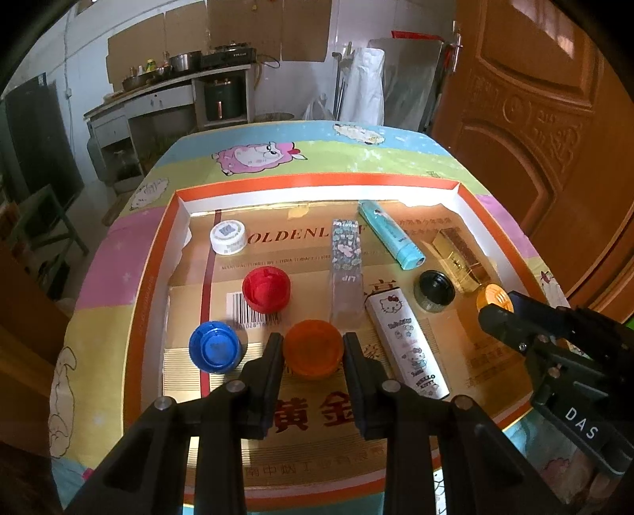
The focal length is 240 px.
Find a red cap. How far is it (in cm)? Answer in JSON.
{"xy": [266, 287], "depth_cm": 15.1}
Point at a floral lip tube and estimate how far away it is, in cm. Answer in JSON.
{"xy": [346, 269], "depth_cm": 15.0}
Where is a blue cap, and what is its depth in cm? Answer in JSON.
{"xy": [215, 346], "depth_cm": 13.1}
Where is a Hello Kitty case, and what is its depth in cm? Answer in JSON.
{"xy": [407, 348], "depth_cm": 12.9}
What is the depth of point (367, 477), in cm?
9.4
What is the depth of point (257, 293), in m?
0.150
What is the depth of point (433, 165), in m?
0.325
